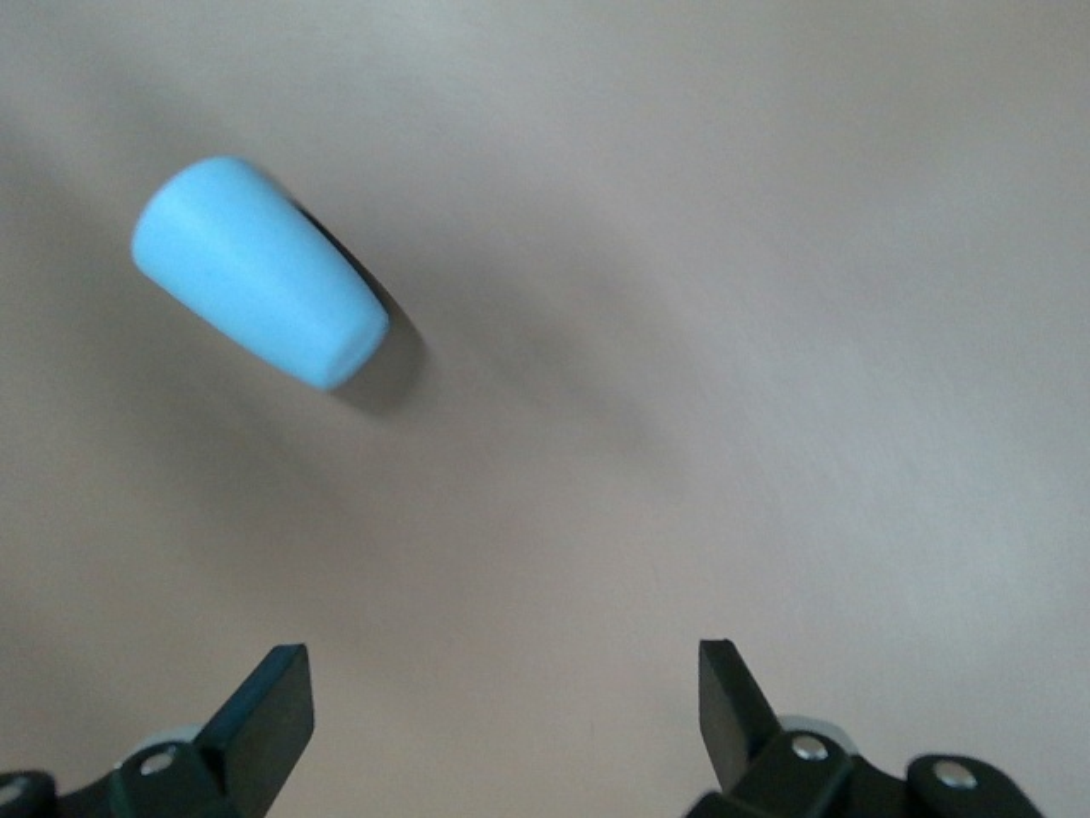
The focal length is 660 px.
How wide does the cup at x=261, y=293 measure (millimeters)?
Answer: That'd be about 70 mm.
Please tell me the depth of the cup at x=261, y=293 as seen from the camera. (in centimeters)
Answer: About 29.9 cm from the camera.
